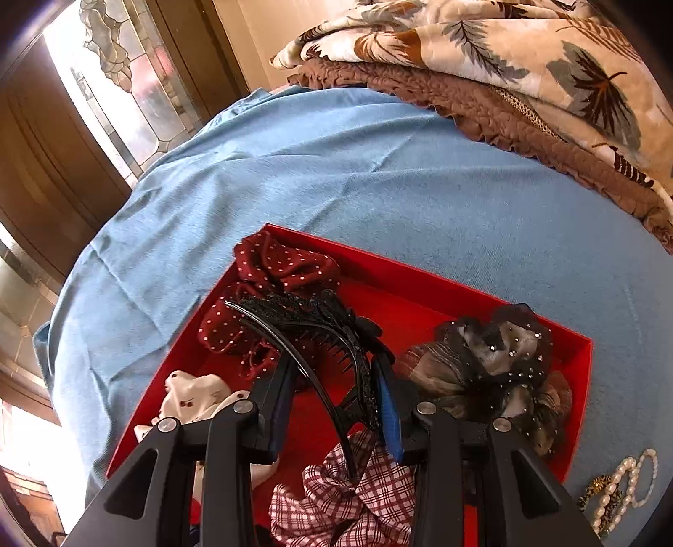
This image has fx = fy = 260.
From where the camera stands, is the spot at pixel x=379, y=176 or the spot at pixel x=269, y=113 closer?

the spot at pixel x=379, y=176

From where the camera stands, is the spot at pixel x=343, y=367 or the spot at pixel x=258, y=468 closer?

the spot at pixel x=258, y=468

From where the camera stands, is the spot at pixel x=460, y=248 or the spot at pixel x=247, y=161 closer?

the spot at pixel x=460, y=248

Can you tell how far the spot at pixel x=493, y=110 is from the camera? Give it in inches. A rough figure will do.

9 inches

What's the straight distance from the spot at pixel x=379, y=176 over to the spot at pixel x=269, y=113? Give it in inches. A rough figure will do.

11 inches

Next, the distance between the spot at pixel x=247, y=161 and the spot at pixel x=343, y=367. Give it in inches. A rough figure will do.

11 inches

